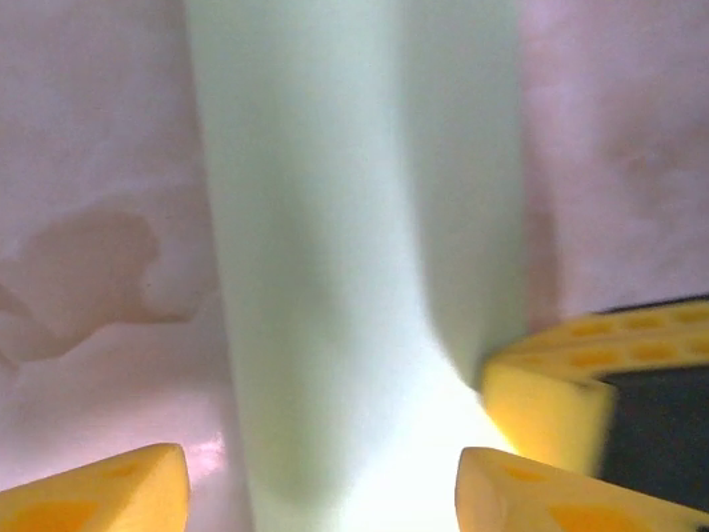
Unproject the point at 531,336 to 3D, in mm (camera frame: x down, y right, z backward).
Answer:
(20, 50, -151)

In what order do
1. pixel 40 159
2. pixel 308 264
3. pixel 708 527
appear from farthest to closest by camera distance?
1. pixel 308 264
2. pixel 40 159
3. pixel 708 527

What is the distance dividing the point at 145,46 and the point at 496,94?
83mm

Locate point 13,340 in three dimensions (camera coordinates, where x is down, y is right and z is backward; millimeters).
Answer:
(15, -67, -97)

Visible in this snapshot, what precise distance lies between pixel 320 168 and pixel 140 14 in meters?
0.047

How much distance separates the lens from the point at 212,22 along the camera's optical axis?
0.340ft

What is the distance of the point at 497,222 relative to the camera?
14.0 centimetres

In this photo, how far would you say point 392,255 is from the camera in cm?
12.9

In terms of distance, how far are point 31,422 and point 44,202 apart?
4.5cm

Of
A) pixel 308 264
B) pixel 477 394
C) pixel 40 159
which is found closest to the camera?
pixel 40 159

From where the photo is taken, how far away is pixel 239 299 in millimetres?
115

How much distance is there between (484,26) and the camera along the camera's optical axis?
13.0cm

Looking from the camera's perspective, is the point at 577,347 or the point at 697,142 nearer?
the point at 577,347

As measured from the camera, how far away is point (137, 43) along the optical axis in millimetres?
99

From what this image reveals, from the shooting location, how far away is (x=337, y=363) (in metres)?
0.127

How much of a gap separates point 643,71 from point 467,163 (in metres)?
0.063

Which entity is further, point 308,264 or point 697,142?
point 697,142

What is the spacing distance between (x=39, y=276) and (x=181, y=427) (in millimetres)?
44

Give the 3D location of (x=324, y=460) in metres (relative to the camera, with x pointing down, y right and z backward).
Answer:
(0.049, -0.008, -0.130)

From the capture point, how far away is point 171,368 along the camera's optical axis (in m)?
0.111

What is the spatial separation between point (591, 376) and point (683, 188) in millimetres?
87

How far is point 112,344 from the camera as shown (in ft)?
0.344

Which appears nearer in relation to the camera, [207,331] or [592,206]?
[207,331]
